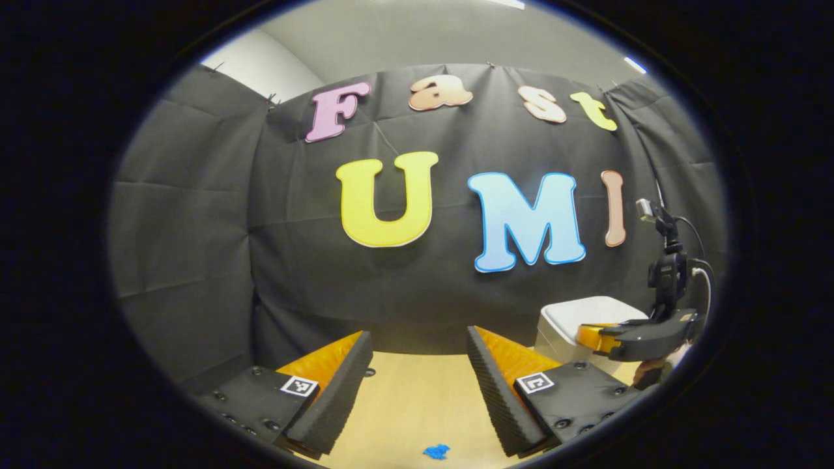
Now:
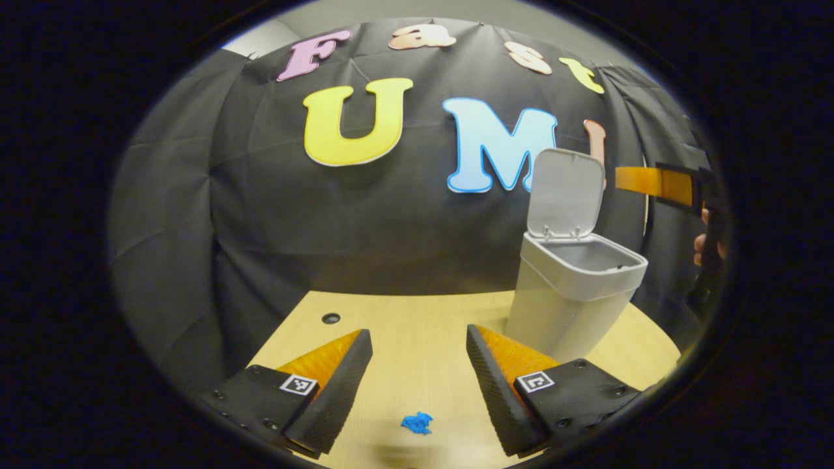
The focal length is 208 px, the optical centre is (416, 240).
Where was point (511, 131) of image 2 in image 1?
[532, 205]
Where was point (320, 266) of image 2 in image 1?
[358, 329]
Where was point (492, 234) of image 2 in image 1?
[516, 301]
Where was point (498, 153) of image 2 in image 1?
[520, 230]
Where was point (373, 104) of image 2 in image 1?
[402, 182]
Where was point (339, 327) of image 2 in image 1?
[374, 382]
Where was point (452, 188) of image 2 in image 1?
[479, 269]
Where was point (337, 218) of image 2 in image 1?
[375, 290]
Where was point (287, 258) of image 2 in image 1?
[326, 319]
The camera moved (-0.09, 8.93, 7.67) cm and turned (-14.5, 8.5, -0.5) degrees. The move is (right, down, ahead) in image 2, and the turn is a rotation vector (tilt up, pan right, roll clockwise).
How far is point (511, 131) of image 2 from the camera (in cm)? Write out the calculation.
Same point in image 1: (532, 205)
Lens distortion: too large to triangulate
Depth by eye ≈ 49.4 cm
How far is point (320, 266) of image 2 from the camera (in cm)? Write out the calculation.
Same point in image 1: (358, 329)
Lens distortion: too large to triangulate
Depth by eye ≈ 62.2 cm
